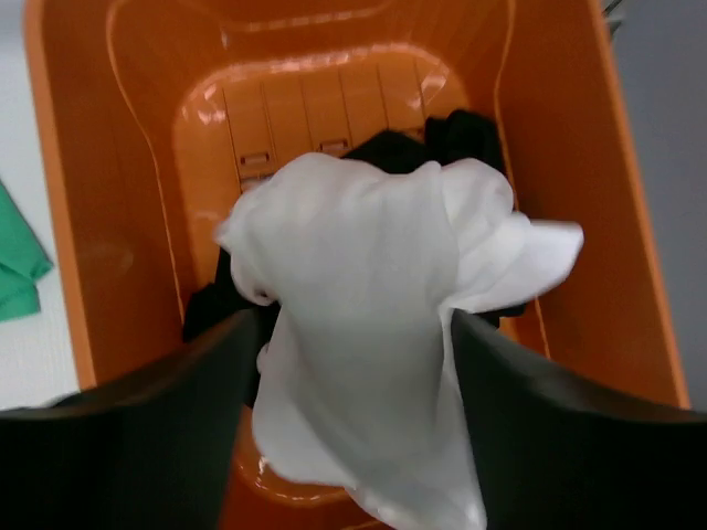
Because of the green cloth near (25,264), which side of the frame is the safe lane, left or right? Right
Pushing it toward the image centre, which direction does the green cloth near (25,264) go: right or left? Right
